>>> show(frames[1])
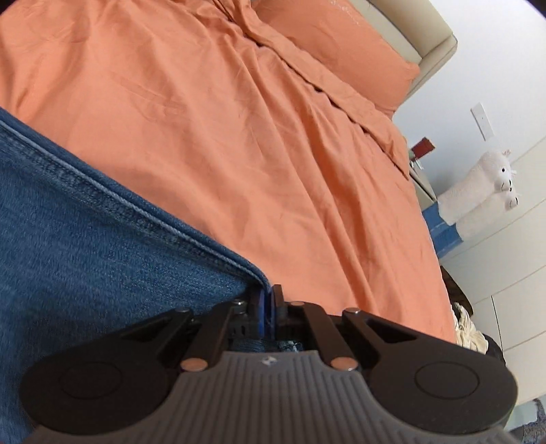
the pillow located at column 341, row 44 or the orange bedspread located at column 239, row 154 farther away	the pillow
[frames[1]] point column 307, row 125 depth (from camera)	14.0 in
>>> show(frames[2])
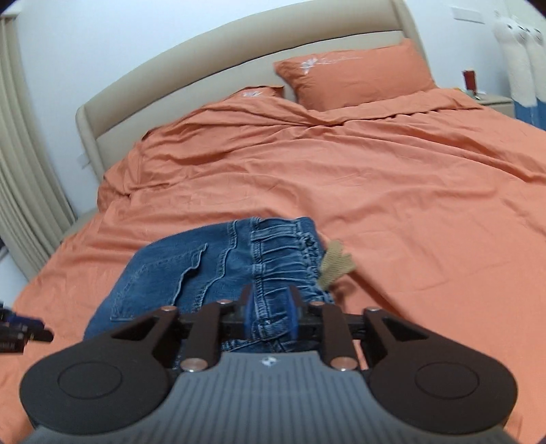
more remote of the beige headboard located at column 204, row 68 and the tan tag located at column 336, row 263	the beige headboard
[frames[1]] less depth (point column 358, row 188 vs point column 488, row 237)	point column 358, row 188
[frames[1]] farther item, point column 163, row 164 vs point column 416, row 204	point column 416, row 204
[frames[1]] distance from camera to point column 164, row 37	10.4 in
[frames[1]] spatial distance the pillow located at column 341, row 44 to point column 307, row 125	19.2 in
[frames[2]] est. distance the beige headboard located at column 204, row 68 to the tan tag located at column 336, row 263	45.8 in
